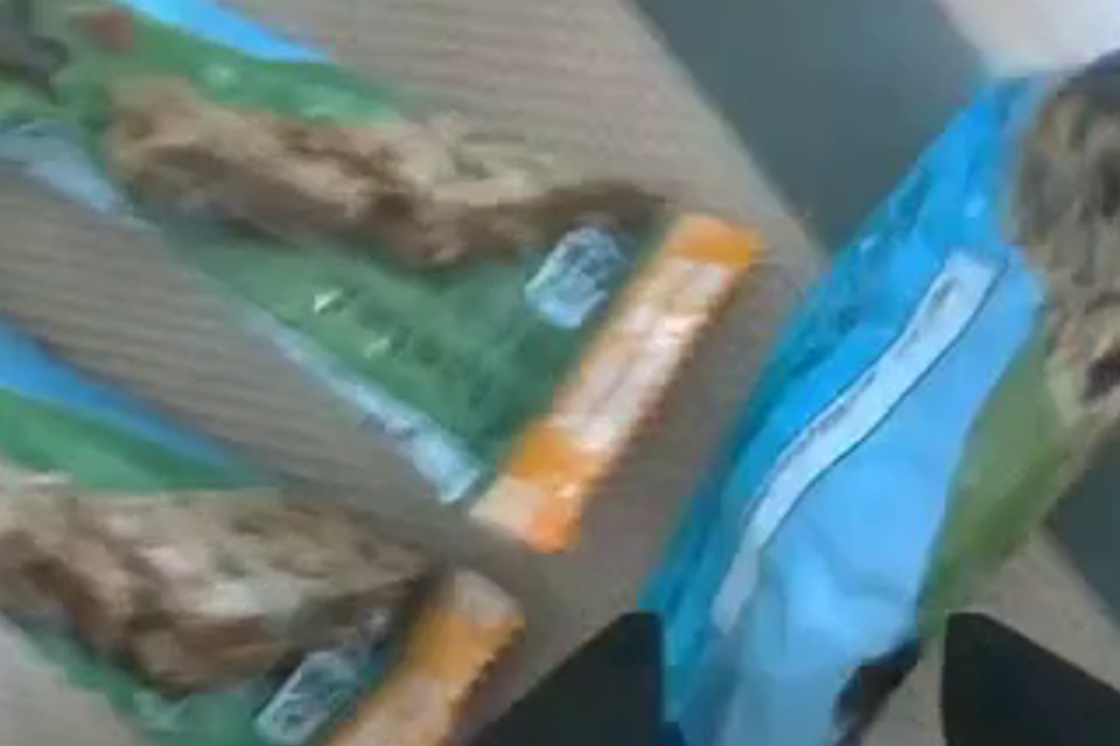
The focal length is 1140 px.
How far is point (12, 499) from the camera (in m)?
0.127
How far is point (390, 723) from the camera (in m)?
0.125
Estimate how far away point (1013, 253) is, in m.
0.092
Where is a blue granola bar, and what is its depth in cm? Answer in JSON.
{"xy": [922, 457], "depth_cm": 9.1}
